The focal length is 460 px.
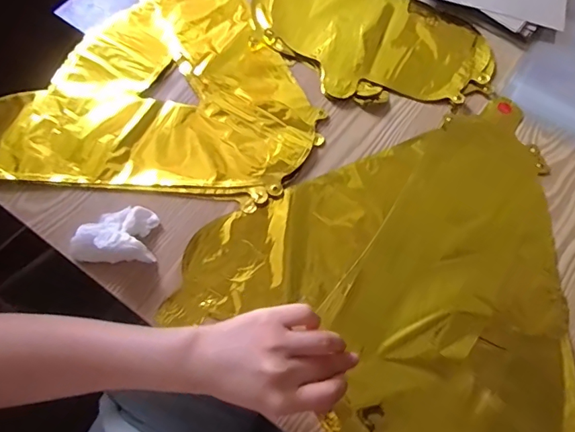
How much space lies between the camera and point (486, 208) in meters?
0.470

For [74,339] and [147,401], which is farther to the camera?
[147,401]

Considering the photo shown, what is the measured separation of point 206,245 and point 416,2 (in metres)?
0.415

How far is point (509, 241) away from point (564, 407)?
157 millimetres

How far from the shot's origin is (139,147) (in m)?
0.503

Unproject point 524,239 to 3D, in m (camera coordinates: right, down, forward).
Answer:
(0.240, 0.023, 0.455)

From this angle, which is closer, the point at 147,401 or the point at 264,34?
the point at 264,34

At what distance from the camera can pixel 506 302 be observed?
43.3cm

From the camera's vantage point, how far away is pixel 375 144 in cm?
50.8

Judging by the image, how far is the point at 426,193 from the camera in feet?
1.564

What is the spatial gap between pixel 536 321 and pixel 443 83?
0.284 m

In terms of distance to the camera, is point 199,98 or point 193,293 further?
point 199,98

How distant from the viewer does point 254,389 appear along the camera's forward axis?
1.082 ft

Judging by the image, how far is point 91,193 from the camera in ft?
1.583

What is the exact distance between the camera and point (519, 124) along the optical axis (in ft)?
1.700

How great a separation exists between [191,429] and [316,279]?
30.8 centimetres

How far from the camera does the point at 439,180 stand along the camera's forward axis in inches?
19.05

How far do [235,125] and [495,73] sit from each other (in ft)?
1.039

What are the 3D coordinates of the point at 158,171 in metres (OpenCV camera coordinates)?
(-0.134, -0.047, 0.489)

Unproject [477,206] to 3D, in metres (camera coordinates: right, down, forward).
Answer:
(0.198, -0.010, 0.470)

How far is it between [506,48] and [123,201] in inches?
19.06

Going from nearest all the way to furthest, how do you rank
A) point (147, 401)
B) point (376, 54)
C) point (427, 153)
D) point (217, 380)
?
point (217, 380) < point (427, 153) < point (376, 54) < point (147, 401)

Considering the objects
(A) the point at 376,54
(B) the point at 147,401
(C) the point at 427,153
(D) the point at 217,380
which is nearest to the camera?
(D) the point at 217,380
